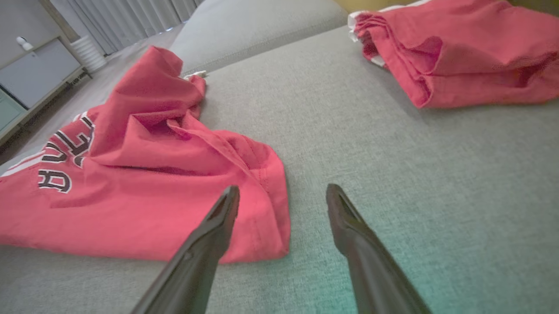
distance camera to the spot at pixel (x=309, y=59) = 11 in
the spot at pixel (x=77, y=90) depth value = 89 in
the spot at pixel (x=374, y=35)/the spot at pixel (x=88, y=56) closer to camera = the spot at pixel (x=374, y=35)
